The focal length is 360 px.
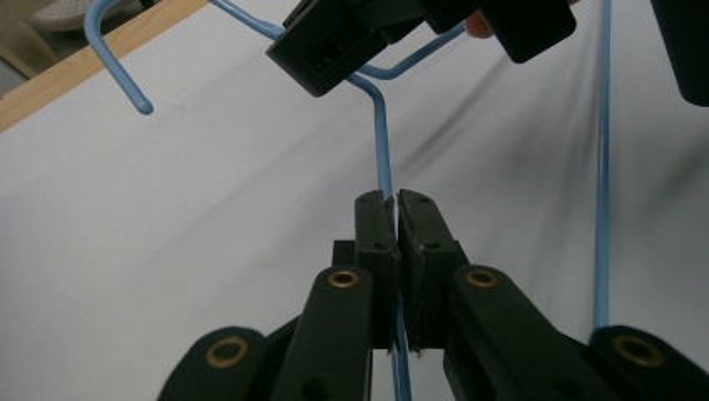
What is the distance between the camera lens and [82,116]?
0.875 feet

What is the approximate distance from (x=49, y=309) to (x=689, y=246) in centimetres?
30.8

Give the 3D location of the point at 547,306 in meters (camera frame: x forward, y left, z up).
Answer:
(0.148, -0.079, -0.043)

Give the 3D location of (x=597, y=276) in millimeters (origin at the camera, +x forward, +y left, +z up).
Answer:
(149, -100, -31)

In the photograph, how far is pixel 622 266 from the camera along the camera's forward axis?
0.149 metres

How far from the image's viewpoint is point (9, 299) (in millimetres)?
202

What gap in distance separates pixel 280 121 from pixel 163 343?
0.137 metres

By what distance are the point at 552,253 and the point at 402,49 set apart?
154 mm

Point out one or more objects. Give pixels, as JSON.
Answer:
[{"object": "light blue wire coat hanger", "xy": [383, 126]}]

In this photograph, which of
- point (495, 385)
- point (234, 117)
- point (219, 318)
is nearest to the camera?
point (495, 385)

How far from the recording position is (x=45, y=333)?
0.187m

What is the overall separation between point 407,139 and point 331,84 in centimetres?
8.1

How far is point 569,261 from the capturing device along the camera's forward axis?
15.4 centimetres

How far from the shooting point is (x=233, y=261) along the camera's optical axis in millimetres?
186

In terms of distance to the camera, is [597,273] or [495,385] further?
[597,273]

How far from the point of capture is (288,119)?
0.225 meters

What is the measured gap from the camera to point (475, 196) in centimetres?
17.7

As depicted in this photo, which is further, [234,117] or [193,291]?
[234,117]
